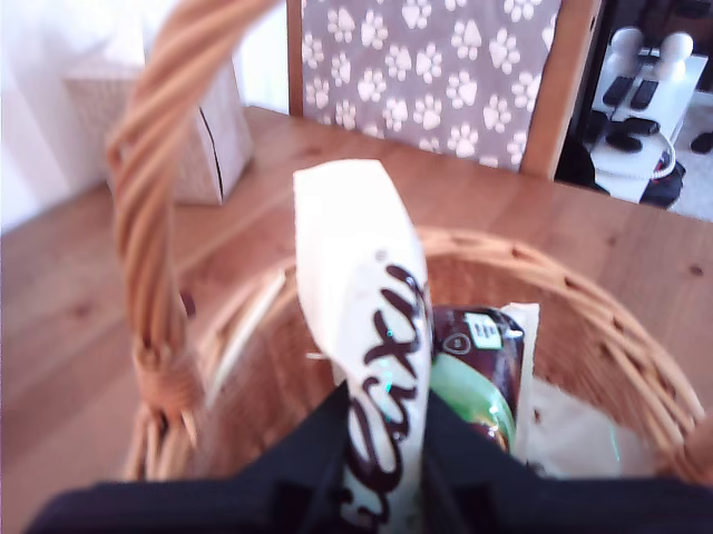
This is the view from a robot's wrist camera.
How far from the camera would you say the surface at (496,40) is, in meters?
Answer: Roughly 0.456 meters from the viewpoint.
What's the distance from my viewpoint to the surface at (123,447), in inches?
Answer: Depth: 10.9 inches.
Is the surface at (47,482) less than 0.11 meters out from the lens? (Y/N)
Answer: N
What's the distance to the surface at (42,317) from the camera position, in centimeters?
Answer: The depth is 35.0 centimeters.
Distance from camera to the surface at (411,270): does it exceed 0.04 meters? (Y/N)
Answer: Y
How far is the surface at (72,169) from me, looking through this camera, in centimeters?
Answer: It's 49.9 centimeters away.
